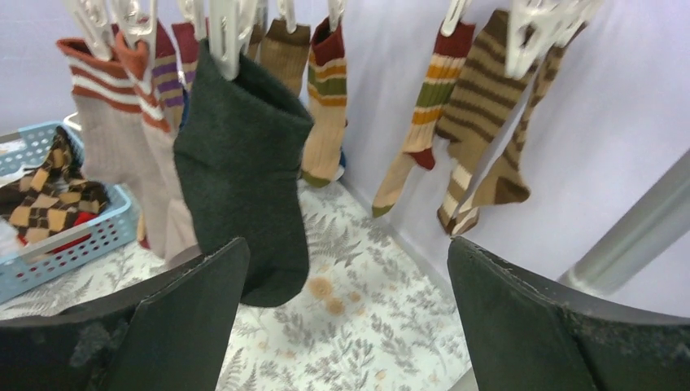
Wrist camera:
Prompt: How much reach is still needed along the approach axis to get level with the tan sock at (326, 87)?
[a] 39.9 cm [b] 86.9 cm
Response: a

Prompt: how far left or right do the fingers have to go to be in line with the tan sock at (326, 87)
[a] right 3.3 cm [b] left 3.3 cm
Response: b

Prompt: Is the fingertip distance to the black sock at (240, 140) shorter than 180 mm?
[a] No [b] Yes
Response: b

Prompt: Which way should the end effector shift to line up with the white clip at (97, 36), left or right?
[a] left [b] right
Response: a

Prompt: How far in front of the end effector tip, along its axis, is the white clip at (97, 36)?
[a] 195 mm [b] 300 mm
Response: a

